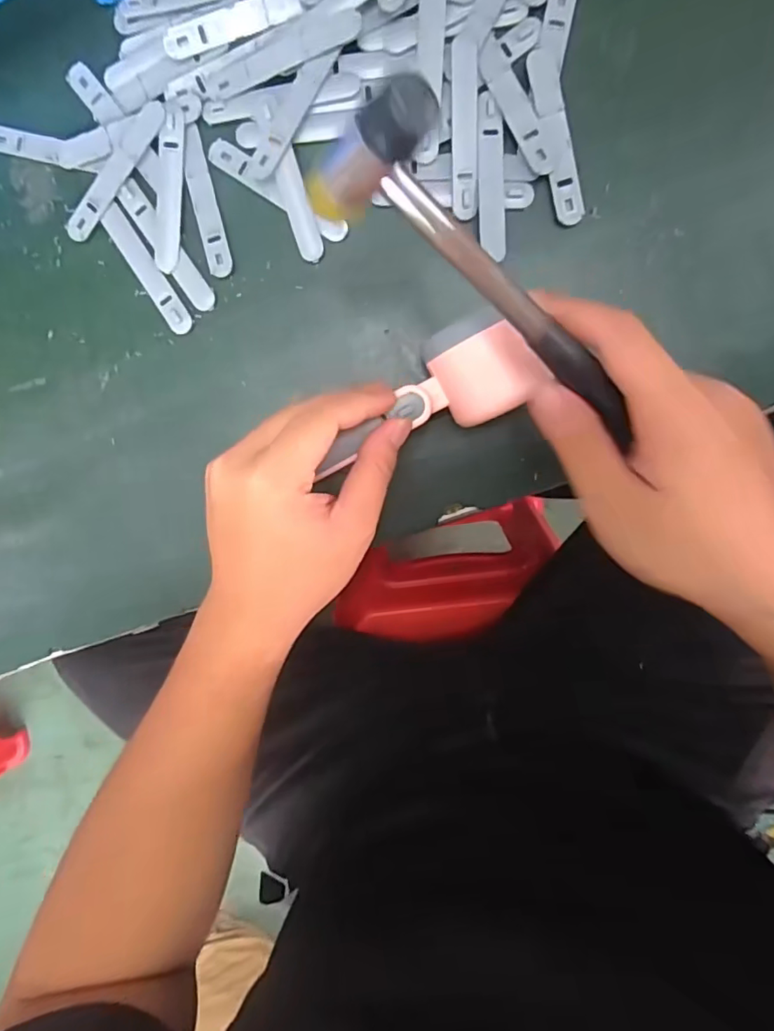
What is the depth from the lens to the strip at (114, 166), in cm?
33.5
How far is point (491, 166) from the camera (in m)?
0.308
